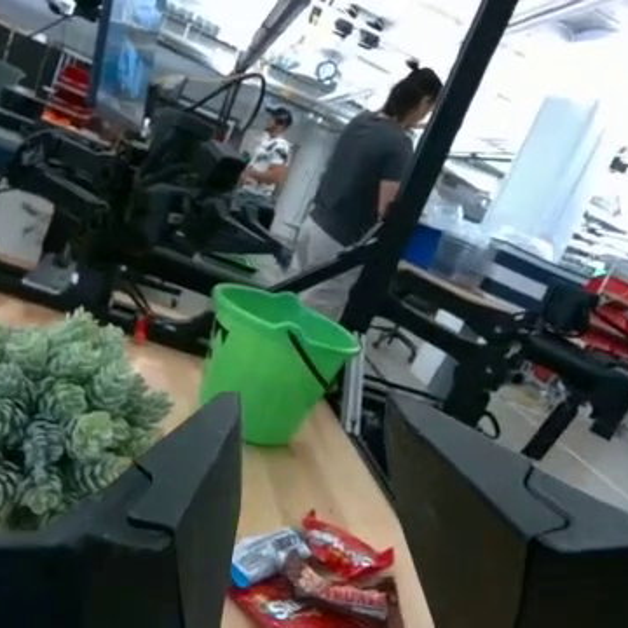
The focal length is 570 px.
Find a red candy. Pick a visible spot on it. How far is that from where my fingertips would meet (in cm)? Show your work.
Where the fingertips would meet: at (317, 418), depth ≈ 11.0 cm
Red candy: at (342, 552), depth ≈ 44.1 cm
Forward = object depth - fingertip depth = 44.1 - 11.0 = 33.1 cm
Right of the fingertips ≈ 5.1 cm
Down from the fingertips ≈ 16.3 cm
Straight-line distance = √(forward² + right² + down²) = √(33.1² + 5.1² + 16.3²) = 37.2 cm
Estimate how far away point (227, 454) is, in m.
0.083
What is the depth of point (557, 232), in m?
3.863
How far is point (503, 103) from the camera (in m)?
4.425
